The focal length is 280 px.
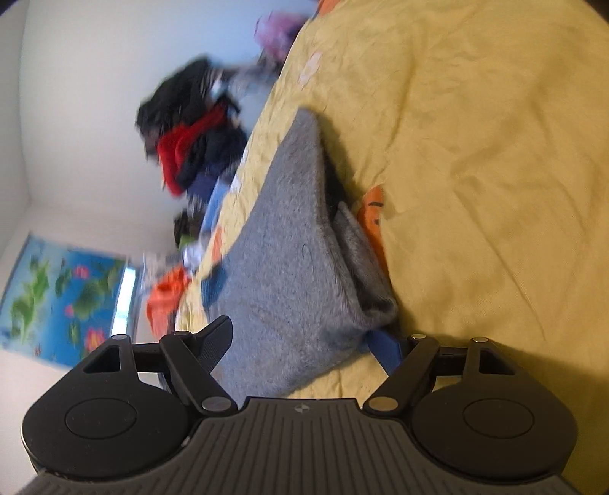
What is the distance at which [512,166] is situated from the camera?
76 mm

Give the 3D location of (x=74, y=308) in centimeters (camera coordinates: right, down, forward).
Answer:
(-203.2, 47.9, 190.8)

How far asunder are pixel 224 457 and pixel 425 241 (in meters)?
0.11

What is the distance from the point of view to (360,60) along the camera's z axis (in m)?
0.18

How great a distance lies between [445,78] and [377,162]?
0.06 metres

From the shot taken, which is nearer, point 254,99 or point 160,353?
point 160,353

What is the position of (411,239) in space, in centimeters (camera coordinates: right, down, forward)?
(4.9, -0.7, 11.9)

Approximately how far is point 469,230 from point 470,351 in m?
0.04

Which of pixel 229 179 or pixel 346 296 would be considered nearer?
pixel 346 296

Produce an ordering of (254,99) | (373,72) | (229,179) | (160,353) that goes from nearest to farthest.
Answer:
(160,353)
(373,72)
(229,179)
(254,99)

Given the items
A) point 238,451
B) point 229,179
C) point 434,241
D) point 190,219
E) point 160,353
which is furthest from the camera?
point 190,219

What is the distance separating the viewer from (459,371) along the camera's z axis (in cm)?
7.5

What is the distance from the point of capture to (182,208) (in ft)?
8.85

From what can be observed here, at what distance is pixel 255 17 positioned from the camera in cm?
144.9

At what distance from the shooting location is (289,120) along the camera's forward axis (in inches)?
12.39

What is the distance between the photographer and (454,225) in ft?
0.32

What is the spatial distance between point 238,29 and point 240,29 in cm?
1.2

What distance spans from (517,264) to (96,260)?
3.04 metres

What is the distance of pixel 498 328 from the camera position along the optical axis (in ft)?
0.25

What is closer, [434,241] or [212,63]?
[434,241]

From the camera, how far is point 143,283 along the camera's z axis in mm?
2215

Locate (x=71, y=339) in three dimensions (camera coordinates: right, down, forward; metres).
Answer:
(-1.965, 0.726, 1.745)

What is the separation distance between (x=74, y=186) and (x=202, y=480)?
10.691 feet
